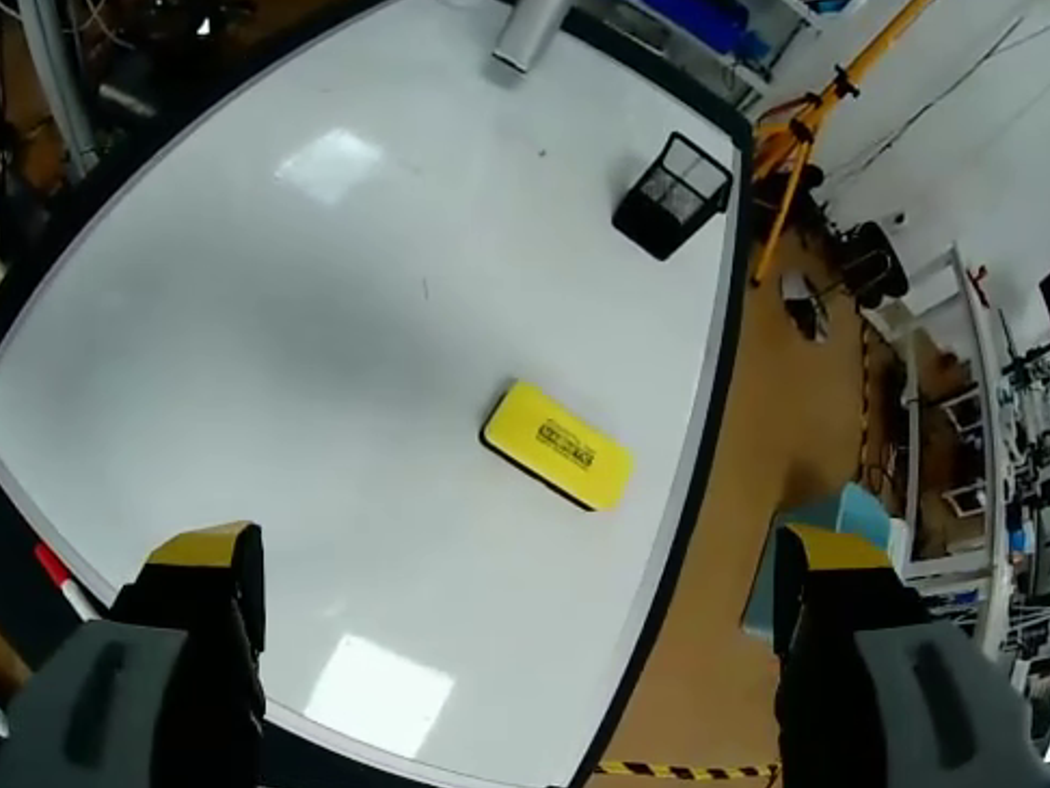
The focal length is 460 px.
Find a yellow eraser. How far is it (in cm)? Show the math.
Position in the image: (534, 432)
Opposite edges: (540, 479), (580, 419)
Size in the image = sqrt((580 - 540)^2 + (479 - 419)^2) = 72 px
Actual size: about 5.2 cm
Distance from the camera = focal length * actual size / size in the image = 460 * 5.2 / 72 = 33.2 cm
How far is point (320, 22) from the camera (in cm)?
45.5
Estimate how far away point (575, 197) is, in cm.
45.5
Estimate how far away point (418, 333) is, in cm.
34.0
